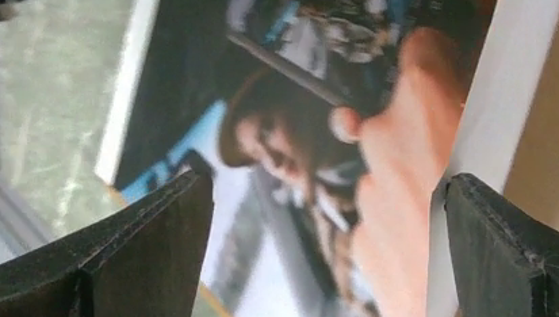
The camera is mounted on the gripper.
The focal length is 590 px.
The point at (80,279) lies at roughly 8.6 centimeters from the camera.
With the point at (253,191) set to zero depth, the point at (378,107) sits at -7.4 centimeters.
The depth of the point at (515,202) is 21.1 centimeters.
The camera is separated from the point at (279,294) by 32.4 centimeters.
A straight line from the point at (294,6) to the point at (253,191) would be 10.4 centimeters long.
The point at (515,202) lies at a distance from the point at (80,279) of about 17.0 centimeters.
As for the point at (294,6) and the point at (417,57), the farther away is the point at (294,6).
